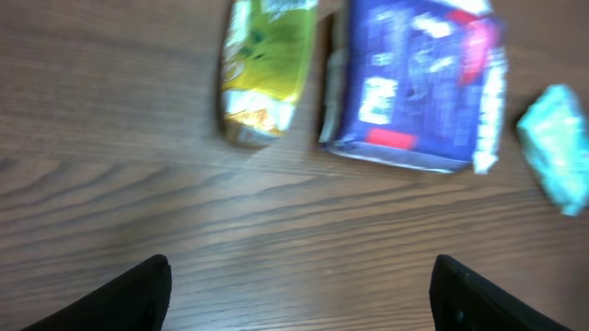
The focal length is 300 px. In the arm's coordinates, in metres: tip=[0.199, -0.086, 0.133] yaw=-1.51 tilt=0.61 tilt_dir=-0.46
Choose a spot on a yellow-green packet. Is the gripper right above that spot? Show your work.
Yellow-green packet: pixel (271, 33)
Where the gripper would land: (231, 219)
Error right in the picture ≈ 0.017 m
Error up in the picture ≈ 0.131 m
Picture right, in the arm's axes = (cos(yaw), sin(yaw)) = (cos(-1.51), sin(-1.51)) = (0.061, -0.998)
Picture up, in the arm's axes = (-sin(yaw), cos(yaw)) = (0.998, 0.061)
Move = error right × picture right + error up × picture up = 0.017 × (0.061, -0.998) + 0.131 × (0.998, 0.061) = (0.132, -0.009) m
Target = tip + move = (0.199, -0.086) + (0.132, -0.009) = (0.331, -0.095) m
Length of the move = √(0.132² + (-0.009)²) = 0.132 m
Lined up (within 0.02 m)? 0.132 ≥ 0.02, so no
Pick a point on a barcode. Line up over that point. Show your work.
Barcode: pixel (379, 95)
Where the gripper would land: (231, 219)
Error right in the picture ≈ 0.096 m
Error up in the picture ≈ 0.093 m
Picture right, in the arm's axes = (cos(yaw), sin(yaw)) = (cos(-1.51), sin(-1.51)) = (0.061, -0.998)
Picture up, in the arm's axes = (-sin(yaw), cos(yaw)) = (0.998, 0.061)
Move = error right × picture right + error up × picture up = 0.096 × (0.061, -0.998) + 0.093 × (0.998, 0.061) = (0.099, -0.090) m
Target = tip + move = (0.199, -0.086) + (0.099, -0.090) = (0.298, -0.176) m
Length of the move = √(0.099² + (-0.090)²) = 0.134 m
Lined up before the move (within 0.02 m)? 0.134 ≥ 0.02, so no
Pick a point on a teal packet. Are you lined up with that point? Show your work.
Teal packet: pixel (553, 123)
Where the gripper would land: (231, 219)
Error right in the picture ≈ 0.341 m
Error up in the picture ≈ 0.098 m
Picture right, in the arm's axes = (cos(yaw), sin(yaw)) = (cos(-1.51), sin(-1.51)) = (0.061, -0.998)
Picture up, in the arm's axes = (-sin(yaw), cos(yaw)) = (0.998, 0.061)
Move = error right × picture right + error up × picture up = 0.341 × (0.061, -0.998) + 0.098 × (0.998, 0.061) = (0.119, -0.334) m
Target = tip + move = (0.199, -0.086) + (0.119, -0.334) = (0.318, -0.420) m
Length of the move = √(0.119² + (-0.334)²) = 0.355 m
Lined up (within 0.02 m)? 0.355 ≥ 0.02, so no
